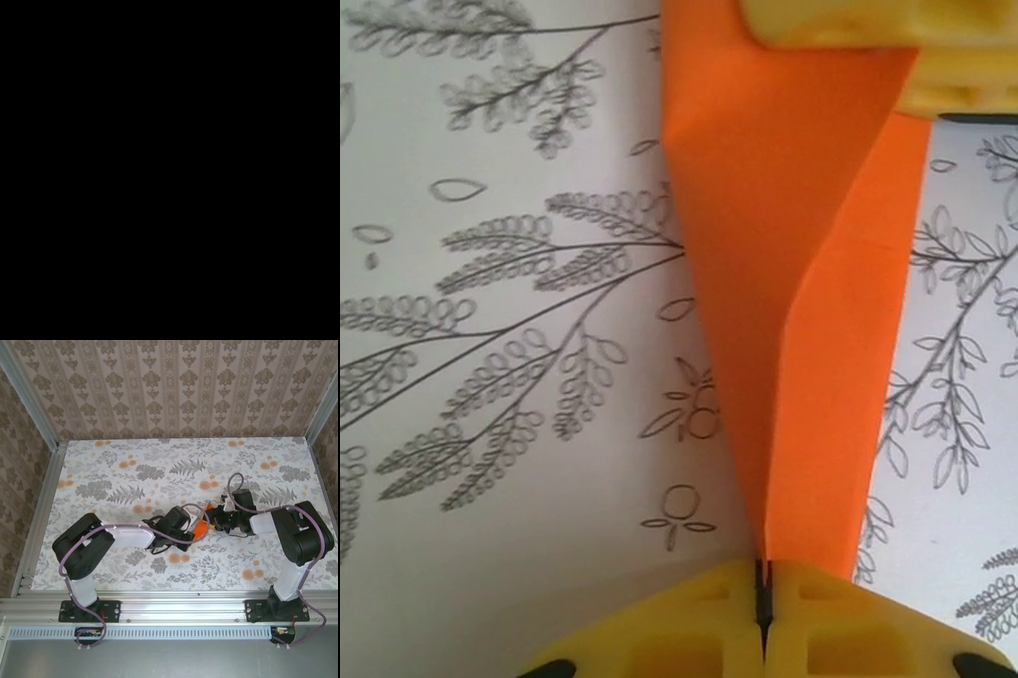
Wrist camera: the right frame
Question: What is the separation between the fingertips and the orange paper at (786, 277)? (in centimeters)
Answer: 4.9 centimeters.

